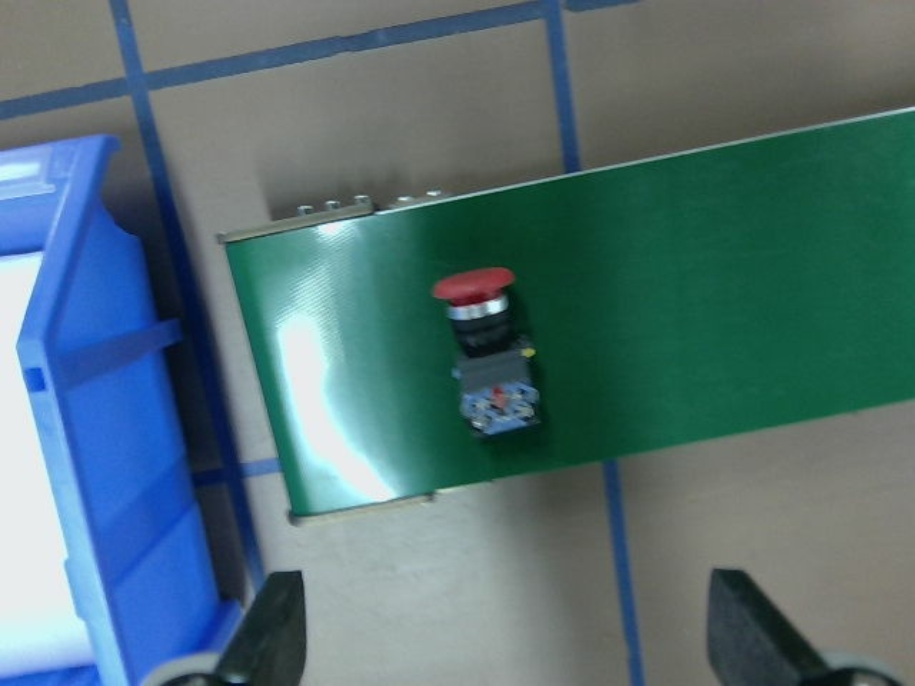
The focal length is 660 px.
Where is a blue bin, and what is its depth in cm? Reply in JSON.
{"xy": [93, 339], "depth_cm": 31.2}
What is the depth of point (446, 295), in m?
0.325
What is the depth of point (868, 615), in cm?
45.2
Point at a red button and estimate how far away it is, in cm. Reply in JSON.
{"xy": [475, 286], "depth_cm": 32.1}
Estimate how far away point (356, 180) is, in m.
0.387
